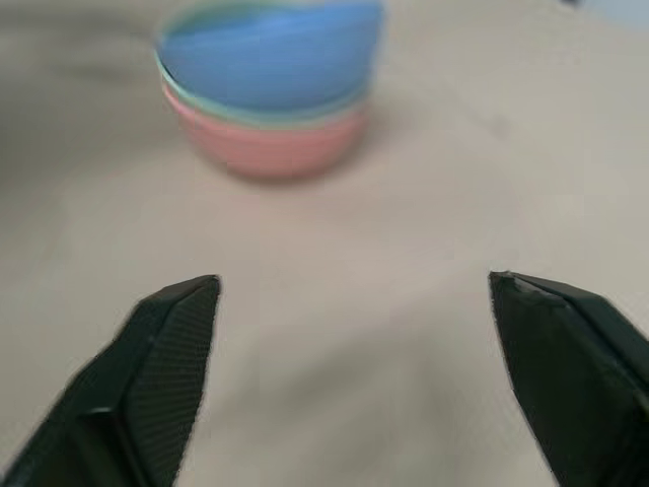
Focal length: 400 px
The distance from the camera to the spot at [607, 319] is 67 millimeters.
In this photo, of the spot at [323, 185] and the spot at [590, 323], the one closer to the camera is the spot at [590, 323].
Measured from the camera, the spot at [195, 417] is 80 millimeters away.
